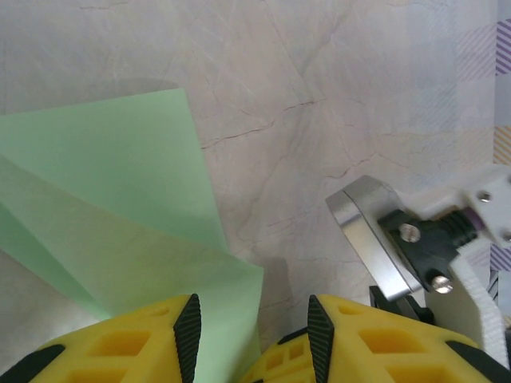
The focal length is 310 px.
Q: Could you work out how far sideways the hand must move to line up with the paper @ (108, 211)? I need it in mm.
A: It's 49 millimetres left.
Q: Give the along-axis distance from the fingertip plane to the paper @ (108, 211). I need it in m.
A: 0.025 metres along the approach axis.
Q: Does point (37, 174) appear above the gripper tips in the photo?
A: Yes.
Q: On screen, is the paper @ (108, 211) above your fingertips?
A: Yes.
